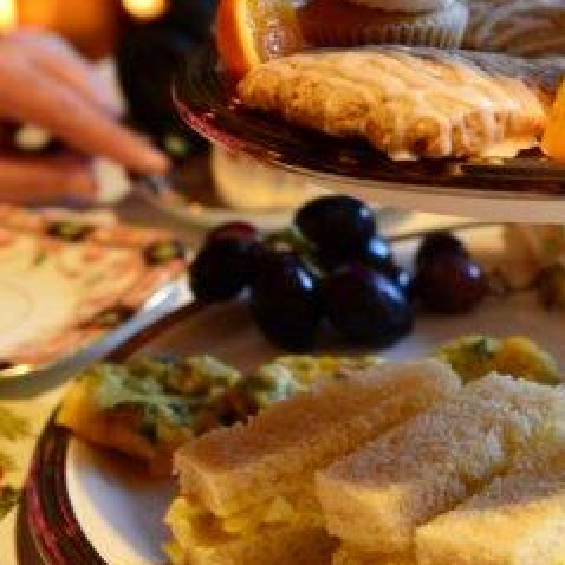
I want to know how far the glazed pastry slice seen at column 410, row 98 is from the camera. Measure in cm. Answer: 70.6 cm
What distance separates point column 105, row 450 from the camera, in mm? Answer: 829 mm
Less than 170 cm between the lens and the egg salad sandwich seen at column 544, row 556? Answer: Yes
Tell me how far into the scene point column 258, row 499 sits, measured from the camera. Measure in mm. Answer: 751 mm
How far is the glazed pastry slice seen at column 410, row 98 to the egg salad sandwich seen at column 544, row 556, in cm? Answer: 11.7 cm
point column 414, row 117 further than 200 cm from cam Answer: No
